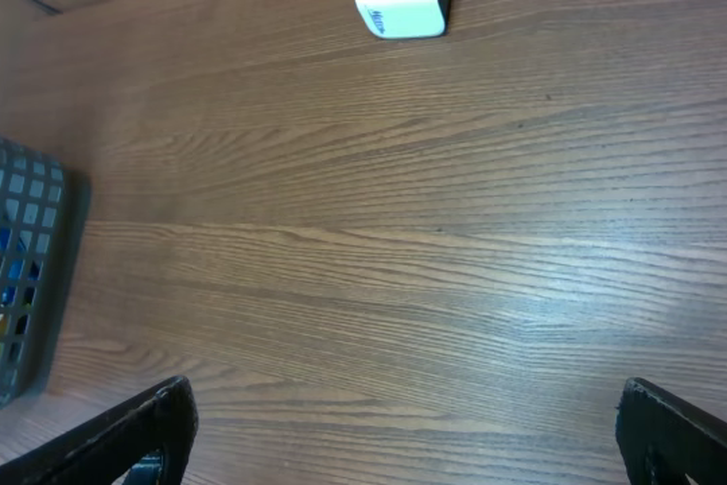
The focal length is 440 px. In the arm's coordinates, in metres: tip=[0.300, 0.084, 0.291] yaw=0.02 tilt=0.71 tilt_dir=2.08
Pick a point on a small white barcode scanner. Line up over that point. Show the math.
Small white barcode scanner: at (405, 26)
Where the gripper would land: (536, 342)
Error right in the picture ≈ -0.115 m
Error up in the picture ≈ 0.320 m
Picture right, in the arm's axes = (cos(yaw), sin(yaw)) = (cos(0.02), sin(0.02)) = (1.000, 0.020)
Picture up, in the arm's axes = (-sin(yaw), cos(yaw)) = (-0.020, 1.000)
Move = error right * picture right + error up * picture up = -0.115 * (1.000, 0.020) + 0.320 * (-0.020, 1.000) = (-0.121, 0.318) m
Target = tip + move = (0.300, 0.084) + (-0.121, 0.318) = (0.179, 0.402) m
Distance to move = sqrt((-0.121)^2 + 0.318^2) = 0.340 m
Lined up before the move (within 0.02 m)? 0.340 >= 0.02, so no
